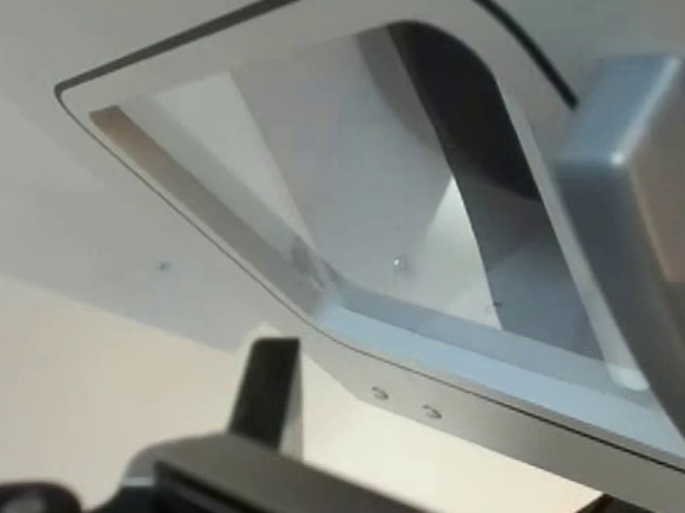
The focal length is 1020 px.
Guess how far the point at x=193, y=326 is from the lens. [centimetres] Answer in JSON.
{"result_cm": 45.7}
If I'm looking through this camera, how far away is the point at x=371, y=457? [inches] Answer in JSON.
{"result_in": 20.4}
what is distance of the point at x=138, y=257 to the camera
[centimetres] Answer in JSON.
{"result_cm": 43.9}
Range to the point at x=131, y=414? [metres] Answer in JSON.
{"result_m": 0.446}
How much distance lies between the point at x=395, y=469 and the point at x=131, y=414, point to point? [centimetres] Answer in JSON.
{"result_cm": 14.9}
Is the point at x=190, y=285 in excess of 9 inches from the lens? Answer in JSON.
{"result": true}
